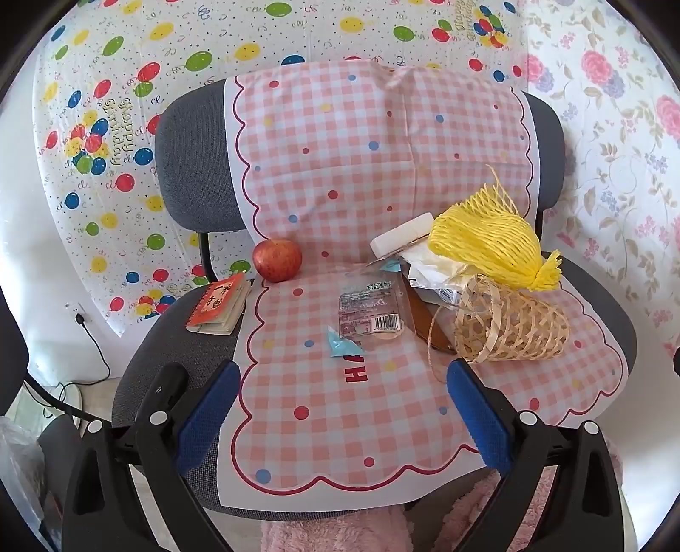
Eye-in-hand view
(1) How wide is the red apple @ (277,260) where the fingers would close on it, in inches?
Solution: 3.1 in
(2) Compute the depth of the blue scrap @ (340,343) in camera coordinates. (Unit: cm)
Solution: 30.1 cm
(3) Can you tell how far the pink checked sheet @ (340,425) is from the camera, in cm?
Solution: 22.7 cm
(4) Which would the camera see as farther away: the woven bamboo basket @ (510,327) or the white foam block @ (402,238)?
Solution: The white foam block
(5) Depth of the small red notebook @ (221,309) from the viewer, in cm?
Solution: 32.7 cm
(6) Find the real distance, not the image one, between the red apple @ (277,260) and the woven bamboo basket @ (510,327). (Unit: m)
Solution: 0.331 m
